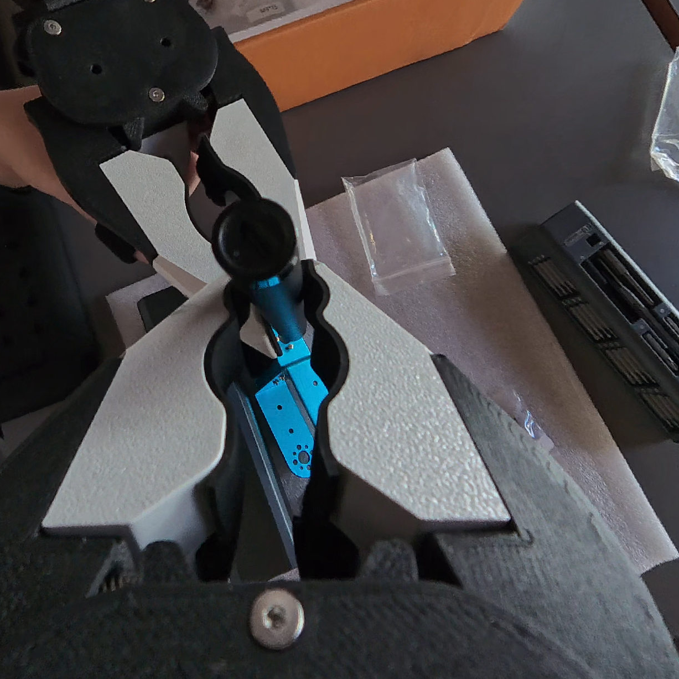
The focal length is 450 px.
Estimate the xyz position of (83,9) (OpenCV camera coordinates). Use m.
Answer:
(-0.098, -0.126, 0.148)

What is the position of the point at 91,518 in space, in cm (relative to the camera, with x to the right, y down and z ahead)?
(-3.7, 2.5, 6.2)

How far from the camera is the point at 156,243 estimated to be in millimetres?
160

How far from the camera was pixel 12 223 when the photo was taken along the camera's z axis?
0.933 ft

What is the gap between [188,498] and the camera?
0.07 meters

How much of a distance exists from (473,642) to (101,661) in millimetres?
40

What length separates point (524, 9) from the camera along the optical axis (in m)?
0.37

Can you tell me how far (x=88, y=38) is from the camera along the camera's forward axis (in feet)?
0.49

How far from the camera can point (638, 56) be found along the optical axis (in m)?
0.37

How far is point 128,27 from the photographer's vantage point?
0.15 m

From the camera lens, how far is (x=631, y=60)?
0.37m

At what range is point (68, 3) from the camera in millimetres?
145

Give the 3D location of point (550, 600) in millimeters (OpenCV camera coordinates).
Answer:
(25, 32, 62)
